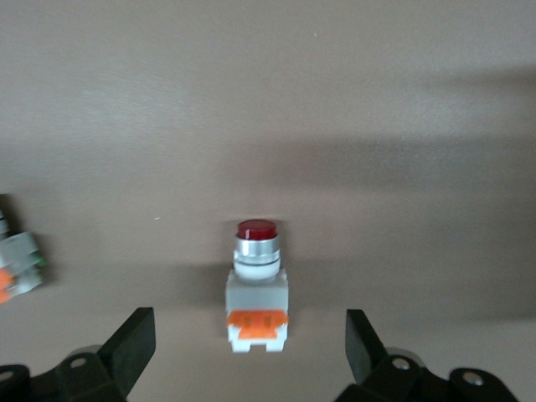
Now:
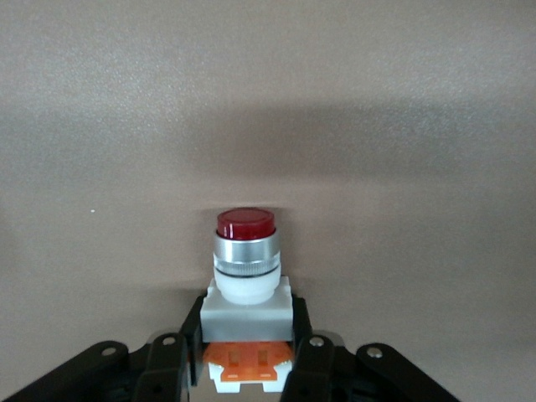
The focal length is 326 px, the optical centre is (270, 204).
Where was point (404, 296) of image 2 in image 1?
[376, 281]
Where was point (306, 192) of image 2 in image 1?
[306, 205]
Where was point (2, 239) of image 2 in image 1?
[90, 236]
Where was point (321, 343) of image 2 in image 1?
on the gripper
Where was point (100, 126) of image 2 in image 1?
[165, 158]
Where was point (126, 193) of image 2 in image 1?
[180, 204]
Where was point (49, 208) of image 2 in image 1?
[125, 214]
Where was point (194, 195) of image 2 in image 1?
[227, 207]
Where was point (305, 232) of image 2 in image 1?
[304, 234]
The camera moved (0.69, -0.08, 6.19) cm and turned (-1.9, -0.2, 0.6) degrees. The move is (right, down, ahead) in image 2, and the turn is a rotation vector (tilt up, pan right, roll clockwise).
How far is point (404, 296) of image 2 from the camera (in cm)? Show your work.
Match in image 1: (376, 281)
Lens distortion: small
Without the rotation = (376, 281) rotated by (1.9, 0.2, -0.6) degrees = (377, 269)
Shift in x = 377 − 404 = -27 px
Pixels from centre = 377 − 270 = 107 px
Depth = (focal length × move right − pixels from centre × move ahead) / shift = (326 × 0.69 − 107 × 6.19) / (-27) = (224.94 − 662.33) / (-27) = -437.39 / (-27) = 16.2 cm
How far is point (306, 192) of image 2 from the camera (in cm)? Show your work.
Match in image 1: (306, 205)
Lens distortion: small
Without the rotation = (306, 205) rotated by (1.9, 0.2, -0.6) degrees = (307, 194)
Shift in y = 194 − 192 = 2 px, too small to triangulate
Depth ≈ 14.5 cm
